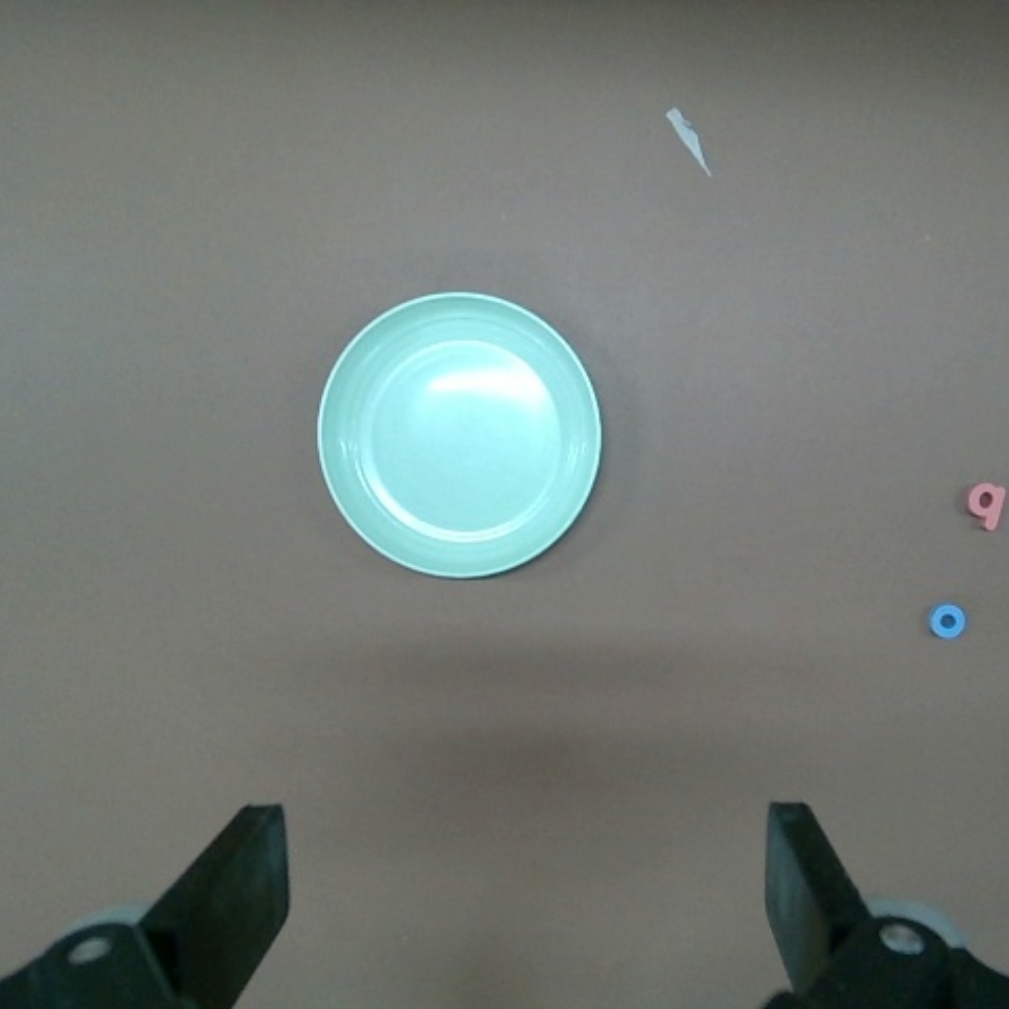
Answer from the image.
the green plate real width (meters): 0.198
